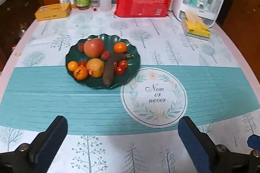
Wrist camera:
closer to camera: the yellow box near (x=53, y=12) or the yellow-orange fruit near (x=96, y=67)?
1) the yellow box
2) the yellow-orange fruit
2
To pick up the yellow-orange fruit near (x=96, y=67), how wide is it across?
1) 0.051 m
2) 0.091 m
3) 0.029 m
1
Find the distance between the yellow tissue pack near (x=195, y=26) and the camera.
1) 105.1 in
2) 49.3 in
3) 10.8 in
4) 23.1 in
4
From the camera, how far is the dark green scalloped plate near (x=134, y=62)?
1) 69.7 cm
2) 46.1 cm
2
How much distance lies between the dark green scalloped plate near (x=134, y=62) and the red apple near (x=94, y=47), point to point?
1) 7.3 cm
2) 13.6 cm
2
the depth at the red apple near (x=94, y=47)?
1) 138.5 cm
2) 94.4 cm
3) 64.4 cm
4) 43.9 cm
4
